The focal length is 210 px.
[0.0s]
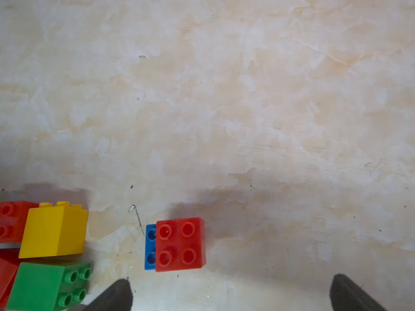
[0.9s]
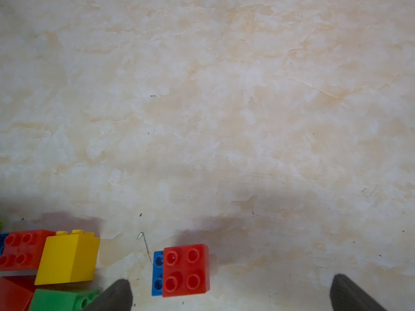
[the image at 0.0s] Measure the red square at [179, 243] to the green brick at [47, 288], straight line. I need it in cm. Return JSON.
{"answer_cm": 11.6}
